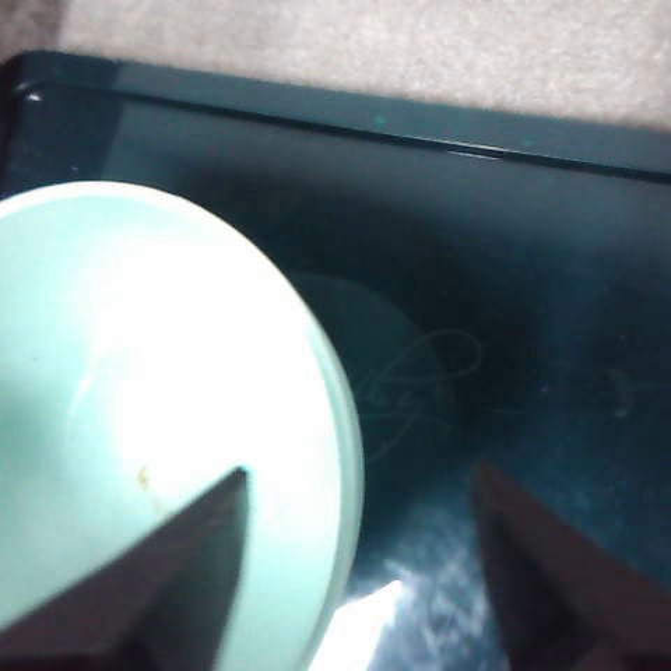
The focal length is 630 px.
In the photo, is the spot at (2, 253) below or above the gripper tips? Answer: Above.
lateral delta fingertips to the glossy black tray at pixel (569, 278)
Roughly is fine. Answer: Right: 5 centimetres.
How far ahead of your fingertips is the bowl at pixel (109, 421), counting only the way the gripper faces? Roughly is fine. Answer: 5 centimetres.
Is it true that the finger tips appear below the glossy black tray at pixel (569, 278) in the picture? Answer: Yes.
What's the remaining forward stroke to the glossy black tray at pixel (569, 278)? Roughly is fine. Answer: 4 centimetres.
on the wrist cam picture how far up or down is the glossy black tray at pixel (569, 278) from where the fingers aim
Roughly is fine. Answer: Up: 3 centimetres.
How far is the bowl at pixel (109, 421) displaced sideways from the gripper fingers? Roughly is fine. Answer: Left: 7 centimetres.
